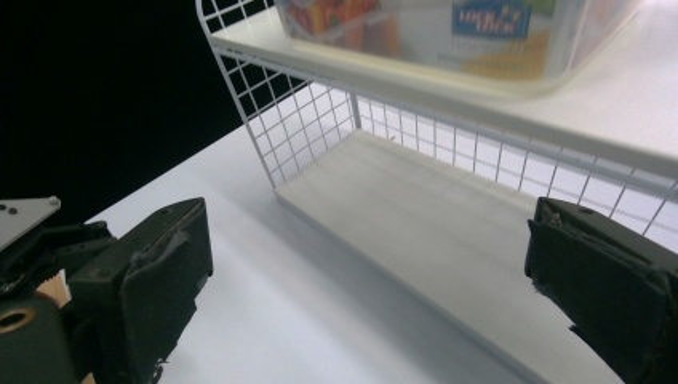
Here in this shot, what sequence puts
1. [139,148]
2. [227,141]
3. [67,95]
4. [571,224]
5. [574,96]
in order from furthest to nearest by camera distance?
1. [139,148]
2. [67,95]
3. [227,141]
4. [574,96]
5. [571,224]

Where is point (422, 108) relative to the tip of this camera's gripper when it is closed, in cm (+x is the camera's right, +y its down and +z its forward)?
(3.3, -4.8, 6.0)

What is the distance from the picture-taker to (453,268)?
302 millimetres

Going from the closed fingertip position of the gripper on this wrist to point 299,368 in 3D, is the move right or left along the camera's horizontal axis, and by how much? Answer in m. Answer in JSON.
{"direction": "left", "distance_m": 0.040}

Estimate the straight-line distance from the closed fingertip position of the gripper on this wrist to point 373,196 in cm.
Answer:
27.5

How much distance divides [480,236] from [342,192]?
0.153 m

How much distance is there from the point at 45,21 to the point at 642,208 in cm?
105.6

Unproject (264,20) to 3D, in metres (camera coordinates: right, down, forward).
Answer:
(-0.066, -0.154, 0.311)

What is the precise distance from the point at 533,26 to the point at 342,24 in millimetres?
100

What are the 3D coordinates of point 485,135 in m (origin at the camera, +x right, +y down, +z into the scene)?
(0.064, -0.025, 0.151)

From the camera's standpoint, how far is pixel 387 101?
0.614 feet

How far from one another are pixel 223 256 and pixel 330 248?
4.82 inches

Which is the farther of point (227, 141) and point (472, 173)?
point (227, 141)

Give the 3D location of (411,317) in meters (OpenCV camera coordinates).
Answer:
(0.062, 0.106, 0.293)

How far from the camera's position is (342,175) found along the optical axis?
0.422m

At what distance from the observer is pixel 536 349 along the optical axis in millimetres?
243

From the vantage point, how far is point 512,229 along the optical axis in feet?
1.039

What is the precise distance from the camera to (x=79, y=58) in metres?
0.775

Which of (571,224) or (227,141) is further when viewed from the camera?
(227,141)

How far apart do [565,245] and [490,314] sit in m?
0.214

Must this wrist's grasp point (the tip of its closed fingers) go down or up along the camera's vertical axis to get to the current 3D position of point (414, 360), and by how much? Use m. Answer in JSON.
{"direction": "down", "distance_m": 0.125}

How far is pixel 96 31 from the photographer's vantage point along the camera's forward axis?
768mm

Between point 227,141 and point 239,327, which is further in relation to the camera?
point 227,141

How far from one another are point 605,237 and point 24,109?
105.0 centimetres

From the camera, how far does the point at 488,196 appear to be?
0.351 meters

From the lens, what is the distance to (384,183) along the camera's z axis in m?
0.396

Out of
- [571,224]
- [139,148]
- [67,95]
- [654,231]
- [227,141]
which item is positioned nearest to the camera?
[571,224]
